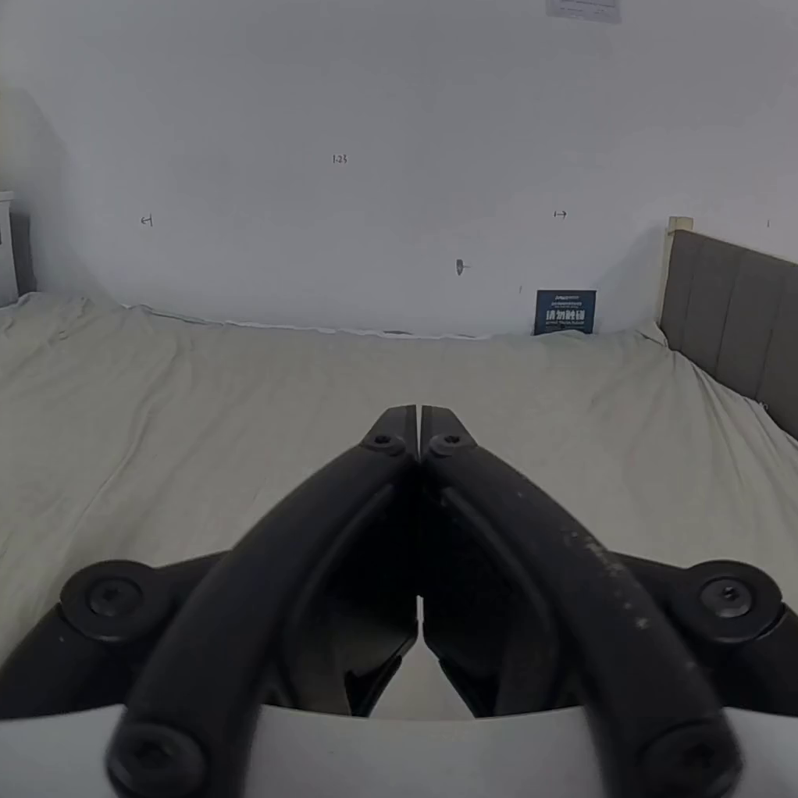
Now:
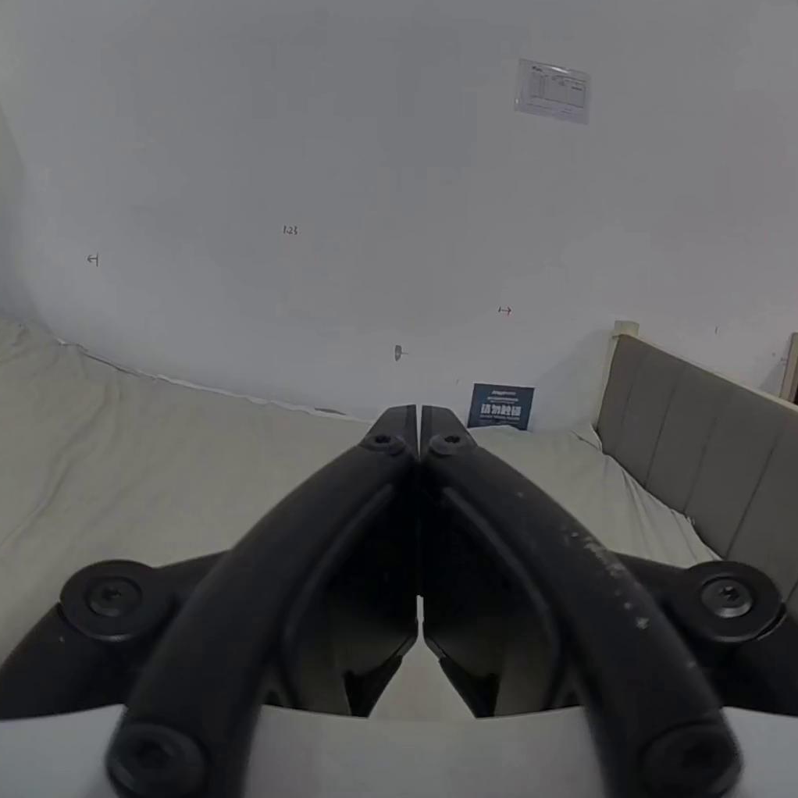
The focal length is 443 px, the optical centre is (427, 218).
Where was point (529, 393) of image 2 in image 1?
[591, 296]
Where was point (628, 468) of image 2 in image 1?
[695, 360]
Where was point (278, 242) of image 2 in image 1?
[328, 172]
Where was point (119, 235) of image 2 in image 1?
[168, 192]
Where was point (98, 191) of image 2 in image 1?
[142, 153]
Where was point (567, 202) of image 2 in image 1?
[610, 102]
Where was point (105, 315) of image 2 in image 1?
[165, 272]
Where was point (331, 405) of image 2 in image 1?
[398, 327]
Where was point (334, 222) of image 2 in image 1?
[382, 145]
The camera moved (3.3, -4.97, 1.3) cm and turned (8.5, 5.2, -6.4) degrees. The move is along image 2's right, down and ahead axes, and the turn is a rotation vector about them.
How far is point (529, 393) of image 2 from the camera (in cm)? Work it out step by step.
In image 1: (591, 296)
Lens distortion: too large to triangulate
Depth ≈ 117.7 cm
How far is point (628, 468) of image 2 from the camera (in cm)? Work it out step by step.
In image 1: (695, 360)
Lens distortion: too large to triangulate
Depth ≈ 83.6 cm
